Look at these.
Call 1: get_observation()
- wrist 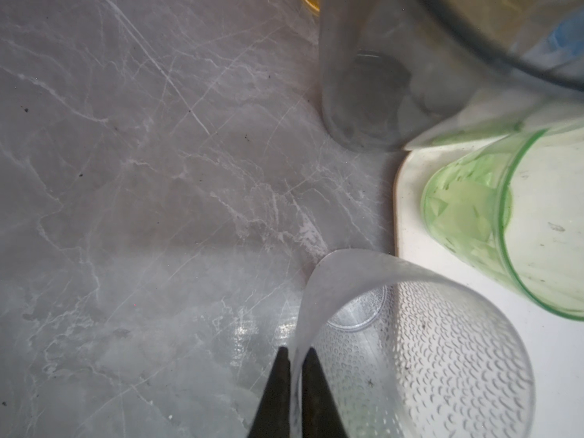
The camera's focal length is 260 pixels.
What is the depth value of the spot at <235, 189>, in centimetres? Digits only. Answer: 17.6
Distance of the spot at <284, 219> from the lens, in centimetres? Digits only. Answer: 17.7
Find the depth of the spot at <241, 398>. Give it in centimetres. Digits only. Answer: 18.8
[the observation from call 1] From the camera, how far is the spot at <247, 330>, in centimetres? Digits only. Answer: 18.4
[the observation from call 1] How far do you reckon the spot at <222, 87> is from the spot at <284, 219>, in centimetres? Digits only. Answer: 8.9
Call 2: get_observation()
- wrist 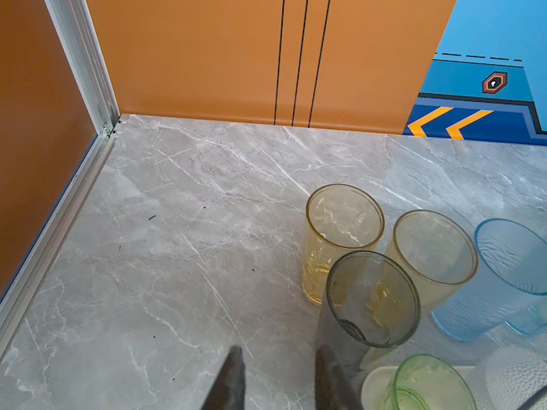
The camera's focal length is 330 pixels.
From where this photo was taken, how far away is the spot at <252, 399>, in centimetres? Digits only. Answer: 36.9
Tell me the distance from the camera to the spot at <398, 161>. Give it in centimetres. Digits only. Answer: 61.1
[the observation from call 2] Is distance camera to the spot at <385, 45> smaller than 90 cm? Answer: yes
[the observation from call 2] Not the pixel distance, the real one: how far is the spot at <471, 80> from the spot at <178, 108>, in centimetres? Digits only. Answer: 57.6
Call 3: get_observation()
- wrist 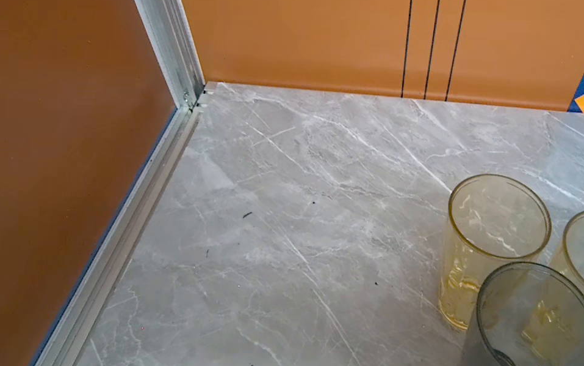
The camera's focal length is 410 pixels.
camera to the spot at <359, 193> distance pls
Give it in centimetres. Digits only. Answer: 51.4
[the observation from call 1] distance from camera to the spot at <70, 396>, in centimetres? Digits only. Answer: 18.9
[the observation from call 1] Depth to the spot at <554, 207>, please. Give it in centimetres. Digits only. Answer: 13.9
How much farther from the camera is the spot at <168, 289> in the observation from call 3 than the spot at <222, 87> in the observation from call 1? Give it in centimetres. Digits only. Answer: 29.6
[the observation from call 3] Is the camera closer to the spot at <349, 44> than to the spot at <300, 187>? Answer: no
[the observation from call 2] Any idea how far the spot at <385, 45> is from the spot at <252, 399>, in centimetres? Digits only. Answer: 54.0
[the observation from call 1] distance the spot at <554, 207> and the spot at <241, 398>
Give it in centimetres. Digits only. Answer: 21.9
